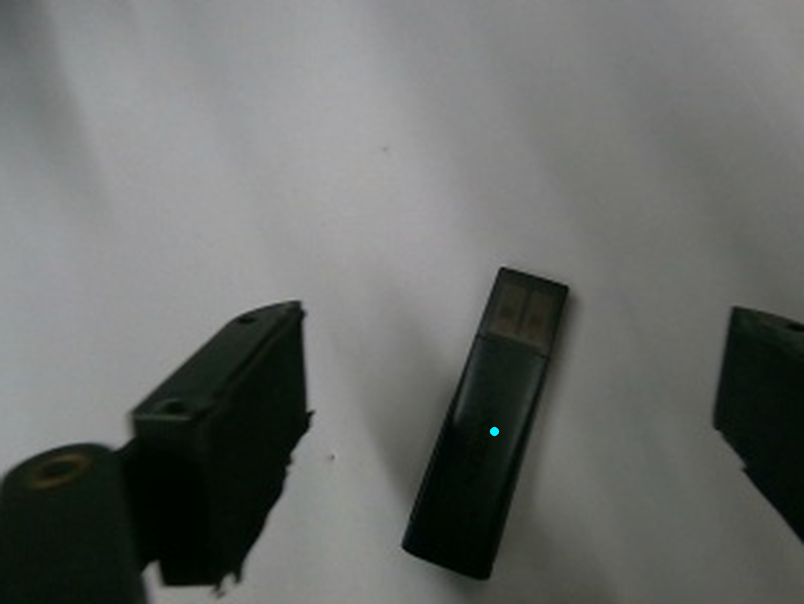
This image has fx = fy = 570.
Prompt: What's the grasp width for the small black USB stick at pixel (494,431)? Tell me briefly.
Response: My estimate is 0.7 inches.

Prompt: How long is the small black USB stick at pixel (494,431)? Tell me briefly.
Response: Maybe 2.4 inches.

